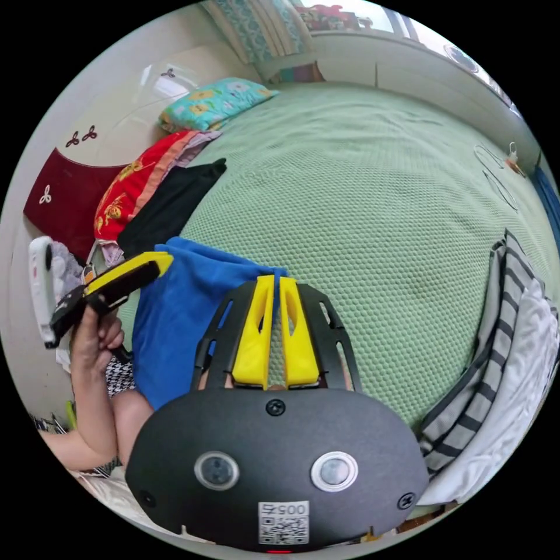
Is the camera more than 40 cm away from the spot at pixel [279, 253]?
No.

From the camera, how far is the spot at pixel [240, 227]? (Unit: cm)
That's 22.8 cm.

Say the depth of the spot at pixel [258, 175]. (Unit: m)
About 0.260 m from the camera.

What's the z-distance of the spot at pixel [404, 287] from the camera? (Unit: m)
Somewhere near 0.151 m.

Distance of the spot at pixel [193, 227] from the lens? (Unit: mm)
About 261 mm from the camera.

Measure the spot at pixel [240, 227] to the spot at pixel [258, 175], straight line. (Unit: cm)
About 12.2 cm, straight-line.

